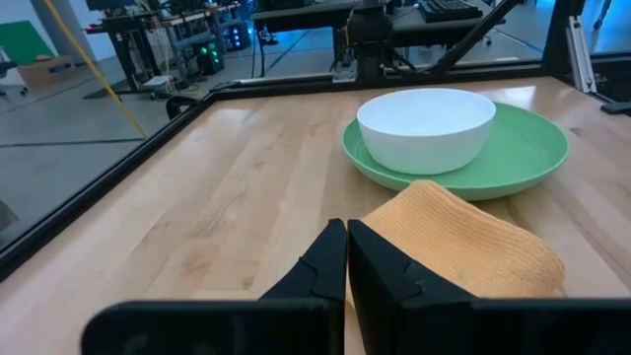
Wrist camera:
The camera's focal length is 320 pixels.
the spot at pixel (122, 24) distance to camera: 360.1 centimetres.
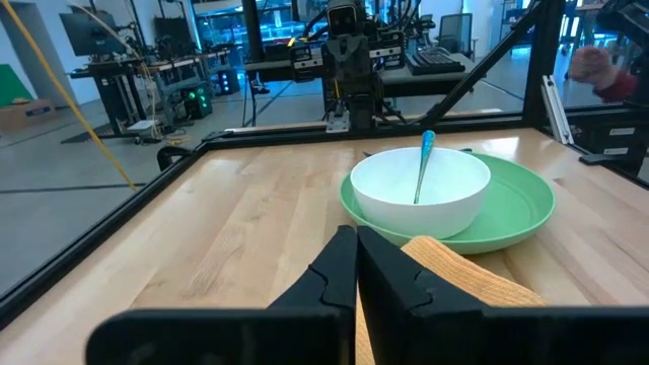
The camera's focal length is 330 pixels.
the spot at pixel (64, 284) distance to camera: 36.3 centimetres.
